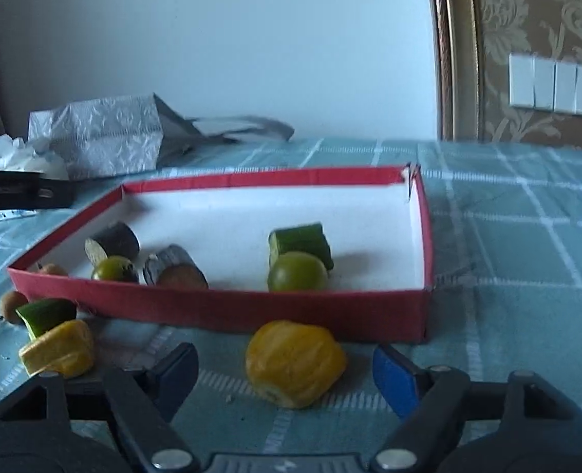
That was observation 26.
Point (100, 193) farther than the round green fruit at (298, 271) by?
It's 28.5 cm farther away.

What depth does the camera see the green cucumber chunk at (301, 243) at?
Somewhere near 23.5 cm.

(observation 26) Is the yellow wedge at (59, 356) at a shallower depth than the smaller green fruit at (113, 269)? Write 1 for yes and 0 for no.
1

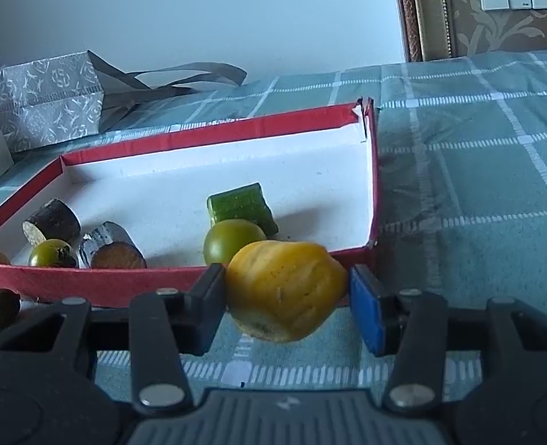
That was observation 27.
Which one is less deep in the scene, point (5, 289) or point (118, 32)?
Going with point (5, 289).

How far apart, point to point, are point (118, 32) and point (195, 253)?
Approximately 67.9 cm.

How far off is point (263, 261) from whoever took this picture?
Depth: 13.0 cm.

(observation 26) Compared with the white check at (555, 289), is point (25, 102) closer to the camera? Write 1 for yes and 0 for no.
0

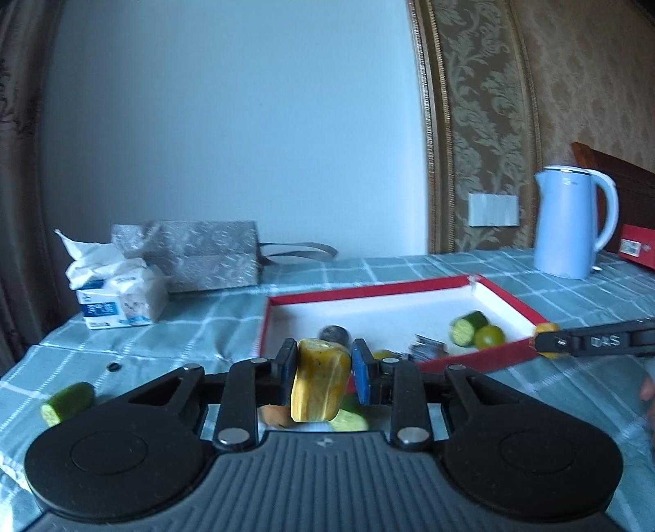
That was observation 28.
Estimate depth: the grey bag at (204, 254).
About 51.0 cm from the camera.

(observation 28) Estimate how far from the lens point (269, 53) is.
66.7 cm.

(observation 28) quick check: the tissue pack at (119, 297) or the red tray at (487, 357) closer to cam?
The red tray is nearer.

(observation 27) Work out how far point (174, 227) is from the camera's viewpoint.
Close to 29.5 cm.

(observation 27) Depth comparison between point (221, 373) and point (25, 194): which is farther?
Point (25, 194) is more distant.

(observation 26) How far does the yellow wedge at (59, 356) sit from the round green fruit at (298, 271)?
Just about 14.5 cm.

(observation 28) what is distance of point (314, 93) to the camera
About 70.7 cm.

